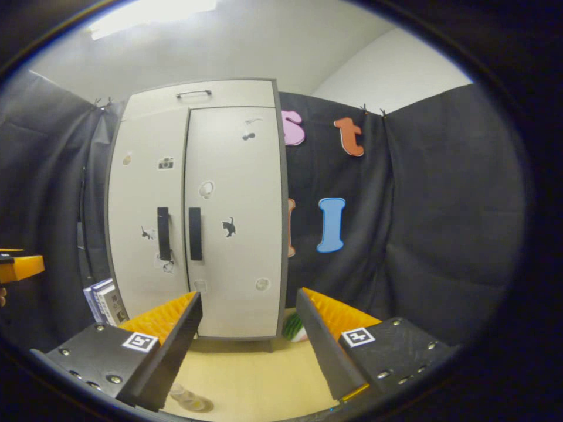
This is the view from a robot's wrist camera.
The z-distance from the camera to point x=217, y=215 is 44.5 centimetres.
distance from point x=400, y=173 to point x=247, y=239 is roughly 109.0 centimetres
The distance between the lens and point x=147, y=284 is 39.2 centimetres.
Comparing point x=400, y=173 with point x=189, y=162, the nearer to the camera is point x=189, y=162.
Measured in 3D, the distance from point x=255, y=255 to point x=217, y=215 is 15.1 centimetres.
